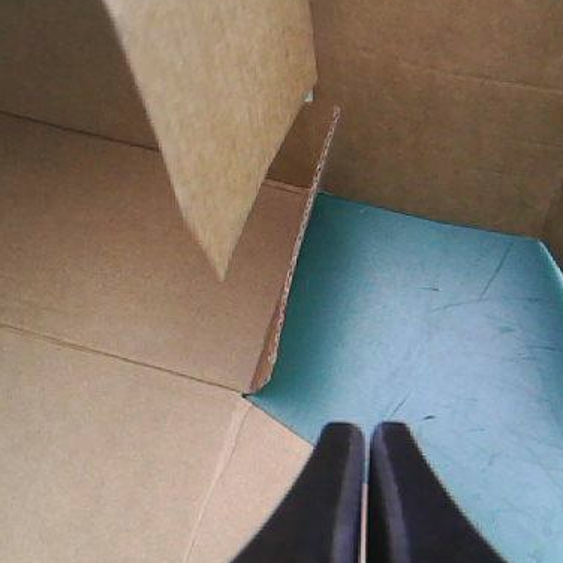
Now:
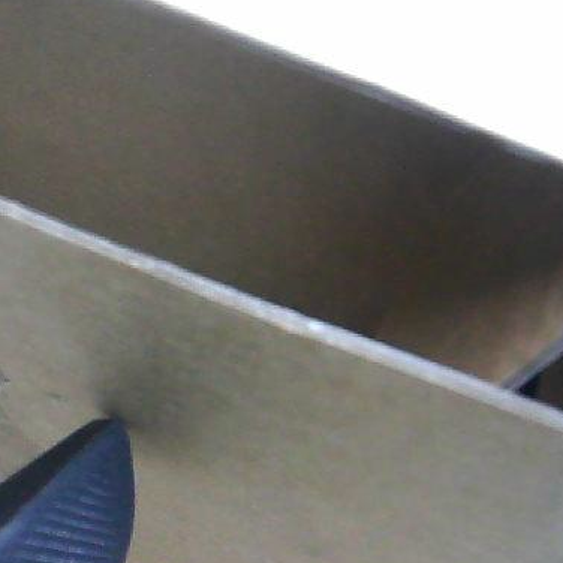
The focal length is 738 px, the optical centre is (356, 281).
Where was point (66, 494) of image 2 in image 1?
on the gripper
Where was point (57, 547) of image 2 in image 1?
on the gripper
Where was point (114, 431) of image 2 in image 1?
on the gripper
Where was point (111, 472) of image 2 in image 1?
on the gripper
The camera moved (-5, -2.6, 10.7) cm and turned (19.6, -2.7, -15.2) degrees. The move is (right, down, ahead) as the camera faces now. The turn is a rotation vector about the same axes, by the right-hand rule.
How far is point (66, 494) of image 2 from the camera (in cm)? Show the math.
In image 1: it moves with the camera, so can't triangulate
Depth by eye ~ 9.6 cm
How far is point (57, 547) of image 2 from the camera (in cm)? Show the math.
In image 1: it moves with the camera, so can't triangulate
Depth by eye ~ 9.5 cm
